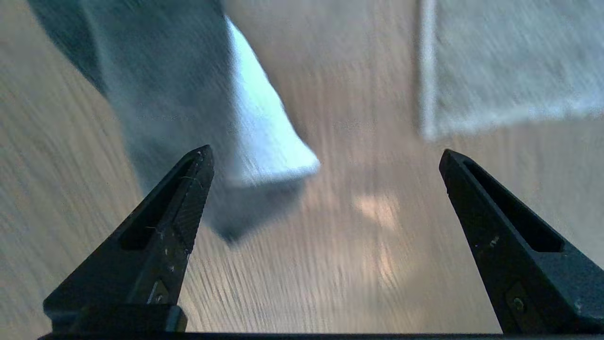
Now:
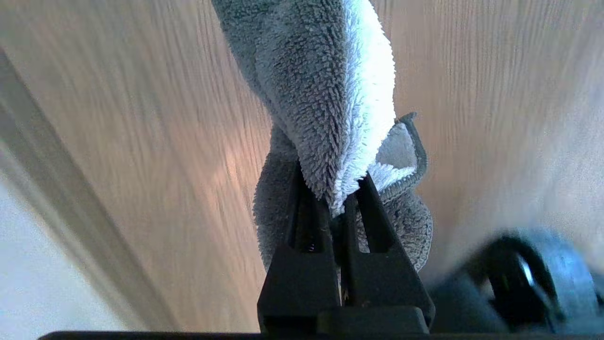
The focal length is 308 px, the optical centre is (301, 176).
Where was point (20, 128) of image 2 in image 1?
out of view
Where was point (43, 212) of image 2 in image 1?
out of view
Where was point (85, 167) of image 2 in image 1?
out of view
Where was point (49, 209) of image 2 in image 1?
out of view
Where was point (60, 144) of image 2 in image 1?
out of view
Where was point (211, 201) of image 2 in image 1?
out of view
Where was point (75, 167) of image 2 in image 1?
out of view
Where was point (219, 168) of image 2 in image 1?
out of view
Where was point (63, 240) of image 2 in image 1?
out of view
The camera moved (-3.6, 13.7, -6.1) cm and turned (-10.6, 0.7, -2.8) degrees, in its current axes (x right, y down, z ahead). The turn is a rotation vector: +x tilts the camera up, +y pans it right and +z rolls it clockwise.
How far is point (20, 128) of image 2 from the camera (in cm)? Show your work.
Same point in image 1: out of view, so can't triangulate
Depth: about 30.1 cm
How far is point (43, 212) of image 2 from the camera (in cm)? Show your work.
Same point in image 1: out of view, so can't triangulate
Depth: about 32.6 cm
